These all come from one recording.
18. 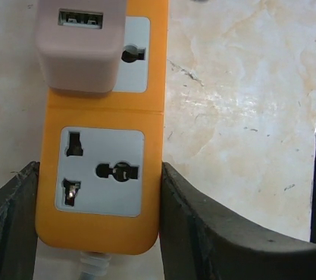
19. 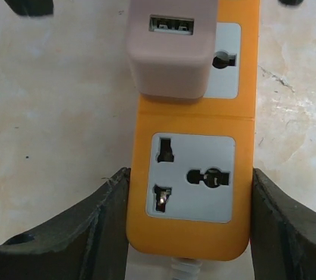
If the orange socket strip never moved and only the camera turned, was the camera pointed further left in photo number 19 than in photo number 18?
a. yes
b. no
a
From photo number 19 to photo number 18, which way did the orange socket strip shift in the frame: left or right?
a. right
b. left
b
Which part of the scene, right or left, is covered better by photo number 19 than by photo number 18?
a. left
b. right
a
